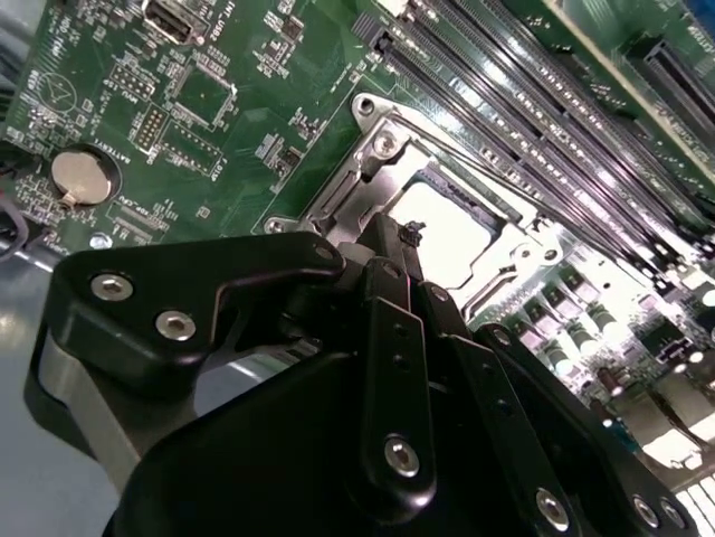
20 cm: is point (359, 209) farther than that from the camera? Answer yes or no.

No.

10 cm: is the cpu cover seen at (363, 185) farther than that from the camera? Answer yes or no.

Yes.

6 cm: is point (610, 93) farther than that from the camera? Answer yes or no.

Yes.

7 cm: is point (296, 163) farther than that from the camera? Answer yes or no.

Yes.

20 cm: is point (297, 377) farther than that from the camera? Answer yes or no.

No.

